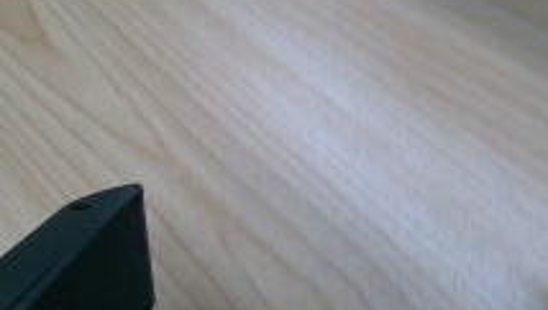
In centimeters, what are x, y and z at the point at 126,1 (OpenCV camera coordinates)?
(-5.2, -5.5, 20.9)

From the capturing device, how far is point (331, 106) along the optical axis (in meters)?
0.173

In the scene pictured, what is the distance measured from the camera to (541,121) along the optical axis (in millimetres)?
164

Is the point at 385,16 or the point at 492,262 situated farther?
the point at 385,16

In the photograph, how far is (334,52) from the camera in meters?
0.187

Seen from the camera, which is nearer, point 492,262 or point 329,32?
point 492,262

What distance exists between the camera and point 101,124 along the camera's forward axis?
0.177 m

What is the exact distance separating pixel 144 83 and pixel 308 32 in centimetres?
5.7

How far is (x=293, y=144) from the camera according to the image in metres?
0.166

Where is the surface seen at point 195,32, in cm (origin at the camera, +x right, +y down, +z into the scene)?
(-2.6, -4.2, 19.7)

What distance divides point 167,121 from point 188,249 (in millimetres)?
44

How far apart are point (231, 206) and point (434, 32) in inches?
3.68

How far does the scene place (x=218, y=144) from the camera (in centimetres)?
16.9

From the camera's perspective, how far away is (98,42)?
197mm

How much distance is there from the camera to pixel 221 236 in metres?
0.151

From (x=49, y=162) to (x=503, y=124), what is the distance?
0.445 feet

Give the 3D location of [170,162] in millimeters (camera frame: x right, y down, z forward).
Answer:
(-30, 2, 166)

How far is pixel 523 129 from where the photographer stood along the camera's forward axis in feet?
0.533

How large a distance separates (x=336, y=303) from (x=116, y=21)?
127 millimetres
